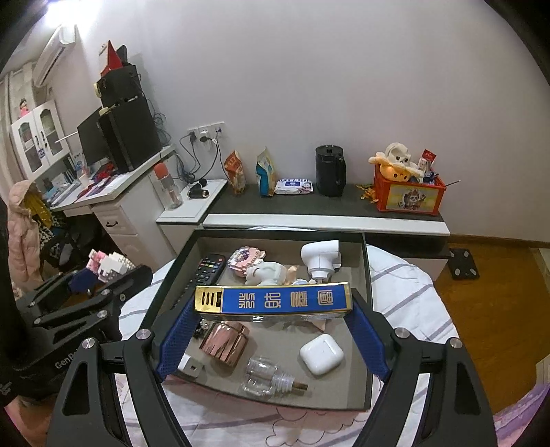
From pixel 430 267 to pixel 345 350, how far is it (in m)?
0.921

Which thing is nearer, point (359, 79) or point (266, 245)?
point (266, 245)

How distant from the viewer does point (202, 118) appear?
988mm

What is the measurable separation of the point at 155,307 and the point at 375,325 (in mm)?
278

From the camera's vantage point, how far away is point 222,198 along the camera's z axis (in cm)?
112.9

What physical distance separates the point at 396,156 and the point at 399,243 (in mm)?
372

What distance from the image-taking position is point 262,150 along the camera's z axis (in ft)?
3.465

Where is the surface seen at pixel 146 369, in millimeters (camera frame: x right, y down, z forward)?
(-42, 45, 52)

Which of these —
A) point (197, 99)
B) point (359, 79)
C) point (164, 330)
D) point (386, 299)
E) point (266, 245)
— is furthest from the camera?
point (197, 99)

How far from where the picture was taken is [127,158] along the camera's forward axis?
0.850m

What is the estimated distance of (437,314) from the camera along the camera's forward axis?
0.710 feet

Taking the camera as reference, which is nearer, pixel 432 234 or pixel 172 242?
pixel 432 234

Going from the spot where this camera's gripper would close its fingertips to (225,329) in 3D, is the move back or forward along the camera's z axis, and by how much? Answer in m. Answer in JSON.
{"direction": "forward", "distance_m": 0.094}

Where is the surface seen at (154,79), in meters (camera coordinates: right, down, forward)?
(-0.674, -0.901, 0.837)

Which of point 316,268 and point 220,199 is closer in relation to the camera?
point 316,268

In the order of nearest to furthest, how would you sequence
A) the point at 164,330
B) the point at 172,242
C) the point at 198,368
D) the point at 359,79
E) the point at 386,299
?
the point at 164,330
the point at 198,368
the point at 386,299
the point at 359,79
the point at 172,242

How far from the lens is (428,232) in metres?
0.726

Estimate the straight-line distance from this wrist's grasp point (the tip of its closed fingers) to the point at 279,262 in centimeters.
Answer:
21.3

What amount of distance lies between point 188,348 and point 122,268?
6.93 inches

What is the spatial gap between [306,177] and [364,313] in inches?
42.95

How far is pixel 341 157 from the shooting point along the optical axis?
33.58 inches

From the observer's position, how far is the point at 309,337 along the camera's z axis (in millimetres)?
242

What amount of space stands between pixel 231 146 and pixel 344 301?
1142 millimetres

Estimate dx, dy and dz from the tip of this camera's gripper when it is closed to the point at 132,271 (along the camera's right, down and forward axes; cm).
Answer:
(-10.2, -1.1, 0.0)

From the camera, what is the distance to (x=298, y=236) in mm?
315

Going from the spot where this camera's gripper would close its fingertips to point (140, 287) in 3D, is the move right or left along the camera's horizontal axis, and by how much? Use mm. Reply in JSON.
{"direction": "left", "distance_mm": 99}

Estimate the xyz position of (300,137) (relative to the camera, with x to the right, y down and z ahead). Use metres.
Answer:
(0.144, -0.487, 0.962)
